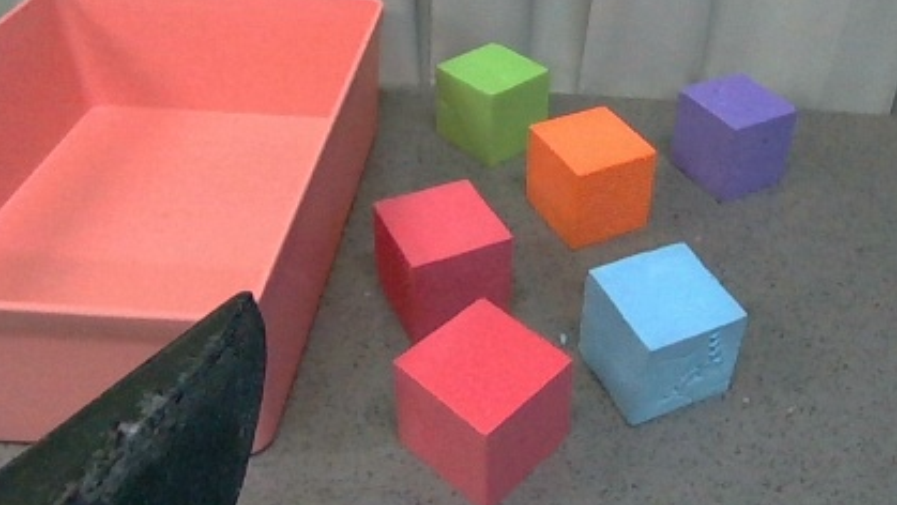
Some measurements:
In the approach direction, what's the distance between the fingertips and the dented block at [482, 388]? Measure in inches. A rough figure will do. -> 8 inches or so.
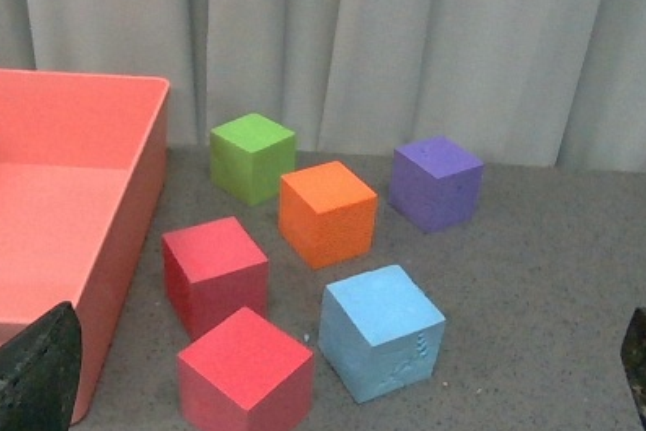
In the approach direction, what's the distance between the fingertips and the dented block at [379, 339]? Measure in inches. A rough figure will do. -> 9 inches or so.
